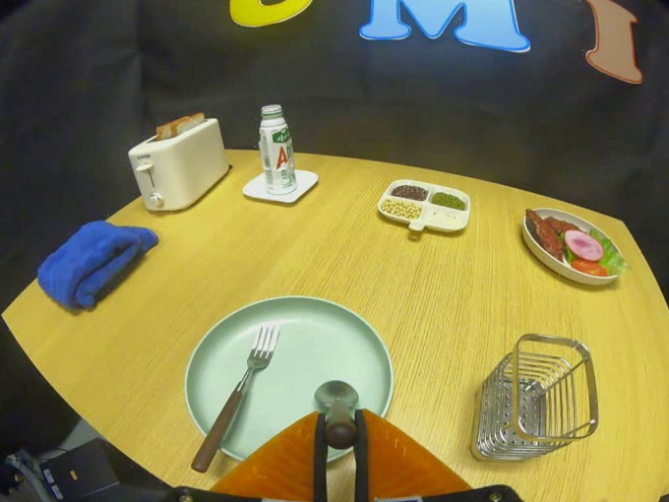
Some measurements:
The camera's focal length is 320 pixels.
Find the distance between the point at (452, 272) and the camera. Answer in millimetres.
418
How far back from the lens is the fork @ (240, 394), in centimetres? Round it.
25
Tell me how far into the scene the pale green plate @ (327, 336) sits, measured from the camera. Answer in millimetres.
331
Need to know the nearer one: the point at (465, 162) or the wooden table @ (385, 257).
wooden table @ (385, 257)
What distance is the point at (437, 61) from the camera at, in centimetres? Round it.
53
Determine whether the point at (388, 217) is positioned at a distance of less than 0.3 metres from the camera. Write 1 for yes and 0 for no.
0
